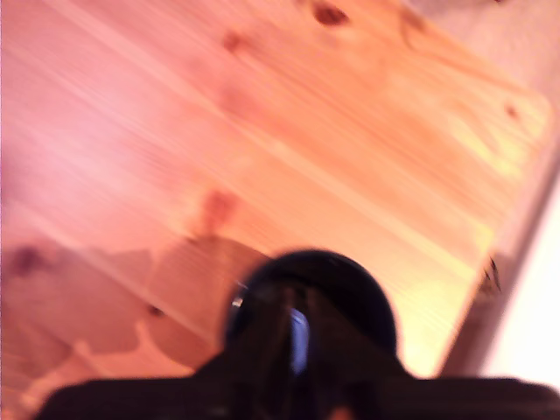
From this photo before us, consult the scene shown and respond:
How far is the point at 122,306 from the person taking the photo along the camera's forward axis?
26.2cm

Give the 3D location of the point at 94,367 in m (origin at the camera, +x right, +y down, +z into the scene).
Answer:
(-0.119, 0.097, 0.251)

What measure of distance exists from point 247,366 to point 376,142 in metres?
0.266

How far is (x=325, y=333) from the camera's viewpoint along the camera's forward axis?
95mm

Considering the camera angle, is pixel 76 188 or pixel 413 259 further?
pixel 413 259

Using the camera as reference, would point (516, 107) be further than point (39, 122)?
Yes

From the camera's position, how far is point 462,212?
1.023 feet

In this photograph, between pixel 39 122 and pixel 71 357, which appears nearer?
pixel 71 357

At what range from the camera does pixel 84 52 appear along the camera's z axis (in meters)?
0.301

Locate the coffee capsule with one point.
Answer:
(298, 339)

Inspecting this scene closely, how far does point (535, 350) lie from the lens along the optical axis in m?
0.289

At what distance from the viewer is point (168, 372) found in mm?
256

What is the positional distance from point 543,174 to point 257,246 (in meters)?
0.246

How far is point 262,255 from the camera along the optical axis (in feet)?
0.928

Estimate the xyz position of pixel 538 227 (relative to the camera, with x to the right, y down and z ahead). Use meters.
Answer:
(0.204, 0.011, 0.316)

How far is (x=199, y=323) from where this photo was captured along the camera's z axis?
0.266 metres

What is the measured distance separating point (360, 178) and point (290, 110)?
0.256 feet

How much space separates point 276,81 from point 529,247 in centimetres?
23.9
